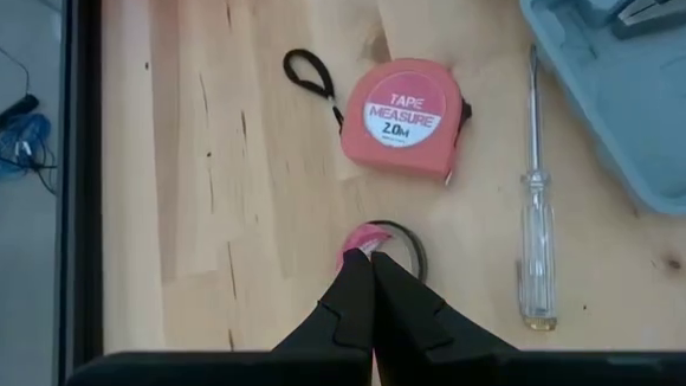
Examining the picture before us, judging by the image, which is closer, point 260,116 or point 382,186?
point 382,186

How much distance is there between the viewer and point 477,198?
0.625 feet

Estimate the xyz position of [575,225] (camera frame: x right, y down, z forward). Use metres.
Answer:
(0.106, 0.015, 0.173)

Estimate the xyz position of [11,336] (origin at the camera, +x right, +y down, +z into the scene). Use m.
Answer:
(-1.304, 0.564, 1.466)

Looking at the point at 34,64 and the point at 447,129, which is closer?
the point at 447,129

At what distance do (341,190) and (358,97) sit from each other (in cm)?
5.1

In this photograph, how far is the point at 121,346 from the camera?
246 millimetres

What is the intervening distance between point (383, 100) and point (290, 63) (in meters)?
0.083

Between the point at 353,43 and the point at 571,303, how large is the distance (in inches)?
7.19

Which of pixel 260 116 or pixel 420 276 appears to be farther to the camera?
pixel 260 116

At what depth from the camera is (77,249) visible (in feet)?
0.848

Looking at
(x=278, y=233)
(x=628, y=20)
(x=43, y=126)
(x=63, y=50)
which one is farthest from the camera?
(x=43, y=126)

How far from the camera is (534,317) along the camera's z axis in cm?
16.8

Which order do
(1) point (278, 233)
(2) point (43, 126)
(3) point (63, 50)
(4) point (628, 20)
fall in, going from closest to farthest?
(4) point (628, 20) < (1) point (278, 233) < (3) point (63, 50) < (2) point (43, 126)

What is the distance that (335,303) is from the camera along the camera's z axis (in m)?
0.072

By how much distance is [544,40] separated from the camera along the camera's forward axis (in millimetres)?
173

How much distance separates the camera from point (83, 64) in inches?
11.88

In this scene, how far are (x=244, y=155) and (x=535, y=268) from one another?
17.7 centimetres

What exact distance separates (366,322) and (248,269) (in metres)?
0.174

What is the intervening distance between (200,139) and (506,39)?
19.7cm

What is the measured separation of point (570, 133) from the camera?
182mm

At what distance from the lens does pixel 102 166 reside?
0.290 m

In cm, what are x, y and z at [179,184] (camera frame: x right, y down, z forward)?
(-11.1, -0.6, 25.9)
